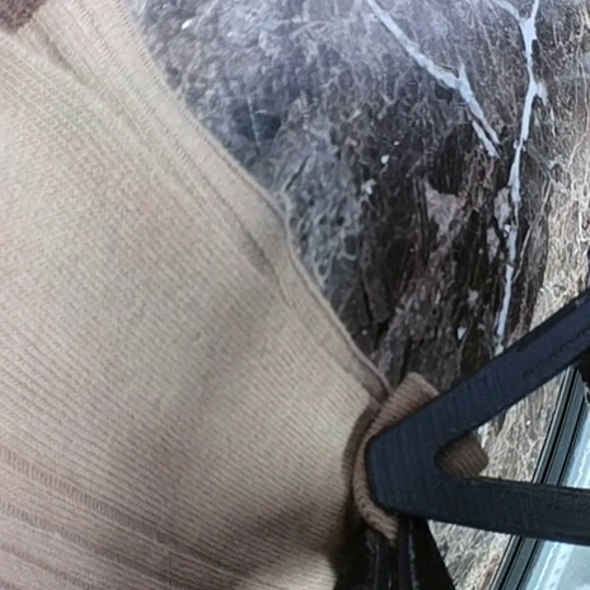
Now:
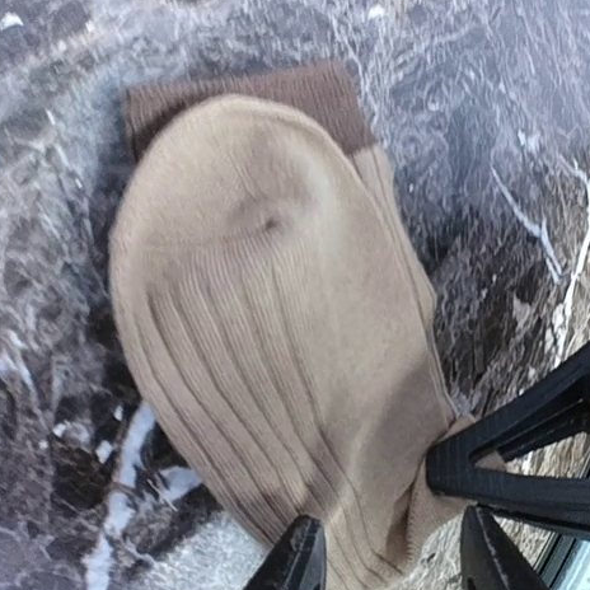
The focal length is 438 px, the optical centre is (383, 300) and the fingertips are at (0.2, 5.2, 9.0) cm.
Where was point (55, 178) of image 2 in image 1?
out of view
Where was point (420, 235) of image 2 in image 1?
[214, 105]
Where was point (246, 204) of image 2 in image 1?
out of view
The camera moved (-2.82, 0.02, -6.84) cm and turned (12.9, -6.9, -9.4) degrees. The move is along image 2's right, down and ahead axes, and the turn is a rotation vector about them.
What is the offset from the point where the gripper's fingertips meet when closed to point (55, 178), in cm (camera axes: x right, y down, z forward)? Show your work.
Match in image 1: out of view, so can't triangulate
Depth ≈ 7.6 cm
Right of the camera ≈ -7.3 cm
Down from the camera ≈ -2.7 cm
Offset = (right, down, depth) - fingertips = (-7.3, -2.7, 7.6) - (0.2, 5.2, 9.0) = (-7.5, -7.9, -1.4) cm
Would the fingertips close on that exact spot? no
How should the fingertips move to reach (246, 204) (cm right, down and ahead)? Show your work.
Match in image 1: out of view, so can't triangulate
Depth ≈ 9.7 cm
Right of the camera ≈ -3.2 cm
Down from the camera ≈ -2.3 cm
Offset = (right, down, depth) - fingertips = (-3.2, -2.3, 9.7) - (0.2, 5.2, 9.0) = (-3.4, -7.5, 0.7) cm
Would the fingertips close on that exact spot? no
